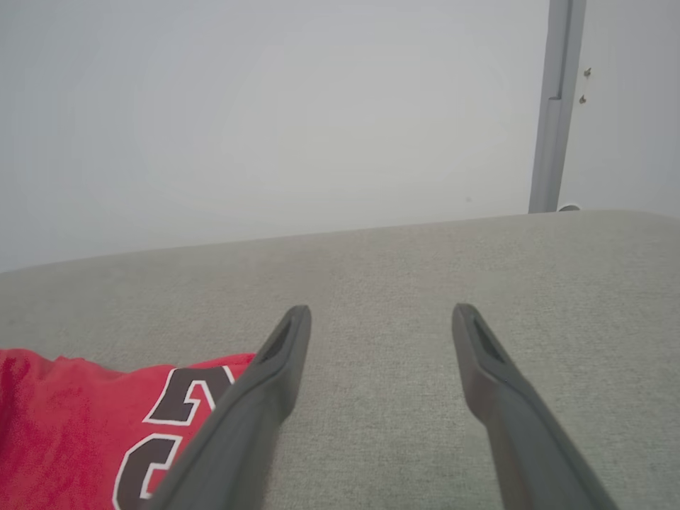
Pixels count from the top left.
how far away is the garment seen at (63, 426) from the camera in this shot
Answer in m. 0.218 metres
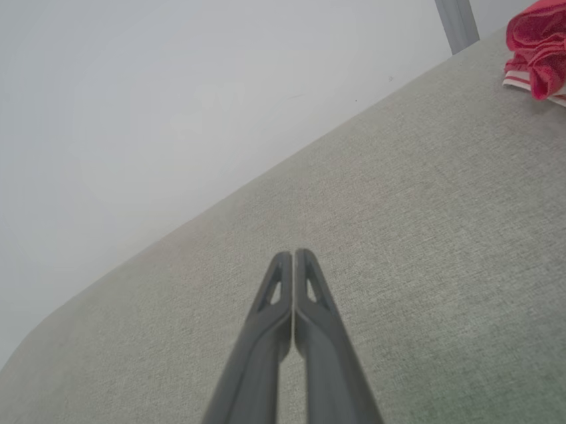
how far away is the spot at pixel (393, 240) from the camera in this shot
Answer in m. 0.219 metres
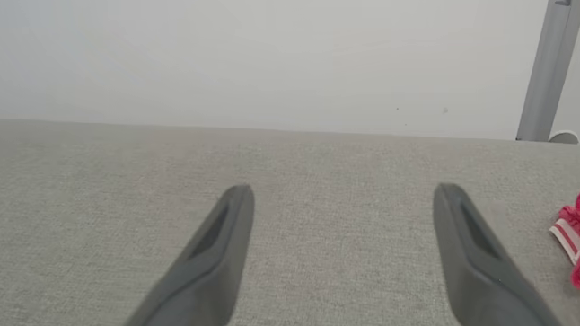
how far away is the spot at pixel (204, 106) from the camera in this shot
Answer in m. 0.649 metres
